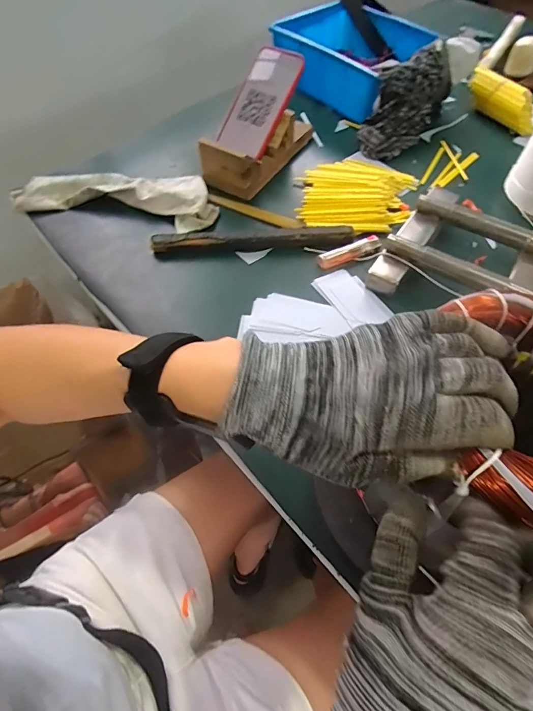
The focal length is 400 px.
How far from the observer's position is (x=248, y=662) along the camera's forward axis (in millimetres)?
453

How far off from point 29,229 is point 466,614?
109.2 centimetres

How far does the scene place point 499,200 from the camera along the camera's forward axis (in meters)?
0.581

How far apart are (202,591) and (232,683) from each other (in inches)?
3.82

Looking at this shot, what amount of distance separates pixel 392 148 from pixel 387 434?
59.0 centimetres

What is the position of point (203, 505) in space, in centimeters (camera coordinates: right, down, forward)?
(-8.9, 21.2, 56.7)

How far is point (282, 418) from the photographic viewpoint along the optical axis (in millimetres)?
199

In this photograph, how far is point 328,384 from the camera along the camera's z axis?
196 millimetres

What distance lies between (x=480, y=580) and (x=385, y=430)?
0.069 meters

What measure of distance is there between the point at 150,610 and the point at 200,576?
0.066 m

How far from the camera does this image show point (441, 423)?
0.182 m

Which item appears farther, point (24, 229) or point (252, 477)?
point (24, 229)

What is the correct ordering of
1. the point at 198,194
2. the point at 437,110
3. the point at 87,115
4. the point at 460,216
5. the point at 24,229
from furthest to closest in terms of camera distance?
the point at 87,115
the point at 24,229
the point at 437,110
the point at 198,194
the point at 460,216

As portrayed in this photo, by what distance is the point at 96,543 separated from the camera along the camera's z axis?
0.507 metres

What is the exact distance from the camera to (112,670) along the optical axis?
0.357m

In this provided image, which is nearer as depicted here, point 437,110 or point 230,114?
point 230,114

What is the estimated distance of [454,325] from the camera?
0.702ft

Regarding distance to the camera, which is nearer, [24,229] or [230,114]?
[230,114]

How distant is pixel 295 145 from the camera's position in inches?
24.91

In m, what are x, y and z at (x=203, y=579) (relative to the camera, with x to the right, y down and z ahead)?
(-0.079, 0.278, 0.499)

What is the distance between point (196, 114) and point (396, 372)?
69.9 cm

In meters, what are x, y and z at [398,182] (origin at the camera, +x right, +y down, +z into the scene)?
(0.193, -0.251, 0.584)

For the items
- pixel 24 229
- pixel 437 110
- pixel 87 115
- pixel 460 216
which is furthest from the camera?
pixel 87 115
